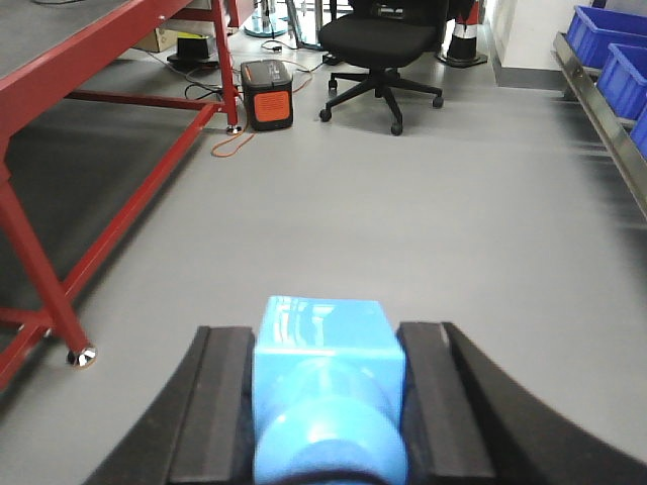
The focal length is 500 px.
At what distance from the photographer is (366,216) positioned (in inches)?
75.40

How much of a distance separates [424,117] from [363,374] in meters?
2.549

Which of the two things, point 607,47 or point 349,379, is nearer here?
point 349,379

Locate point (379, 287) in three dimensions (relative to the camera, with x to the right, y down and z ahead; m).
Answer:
(0.190, 0.206, 1.637)

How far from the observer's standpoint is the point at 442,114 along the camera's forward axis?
100.19 inches

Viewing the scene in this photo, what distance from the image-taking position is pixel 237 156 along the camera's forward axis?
2270 millimetres

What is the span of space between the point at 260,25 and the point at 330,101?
1.383 meters

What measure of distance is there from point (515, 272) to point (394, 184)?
621 millimetres

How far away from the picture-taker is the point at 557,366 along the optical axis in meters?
1.403

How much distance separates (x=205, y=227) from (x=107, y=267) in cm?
36.1

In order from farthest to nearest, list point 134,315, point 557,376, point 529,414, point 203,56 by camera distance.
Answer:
point 203,56, point 134,315, point 557,376, point 529,414

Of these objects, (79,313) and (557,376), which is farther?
(79,313)

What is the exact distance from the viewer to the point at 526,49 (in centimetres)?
262.9

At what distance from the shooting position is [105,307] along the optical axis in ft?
5.195

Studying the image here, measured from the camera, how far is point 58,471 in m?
1.195

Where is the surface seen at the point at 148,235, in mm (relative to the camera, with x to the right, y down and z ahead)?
(-638, 42, 1851)

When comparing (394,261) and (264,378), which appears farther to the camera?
(394,261)

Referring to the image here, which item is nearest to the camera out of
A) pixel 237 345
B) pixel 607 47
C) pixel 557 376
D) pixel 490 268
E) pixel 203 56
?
pixel 237 345

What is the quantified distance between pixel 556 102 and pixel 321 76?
1.282 m

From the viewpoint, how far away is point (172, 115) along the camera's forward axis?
2583 mm

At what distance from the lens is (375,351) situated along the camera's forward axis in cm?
9.8

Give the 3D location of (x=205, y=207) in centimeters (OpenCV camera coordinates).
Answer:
(-45.6, -6.7, 197.5)

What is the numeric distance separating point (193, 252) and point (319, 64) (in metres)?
1.728
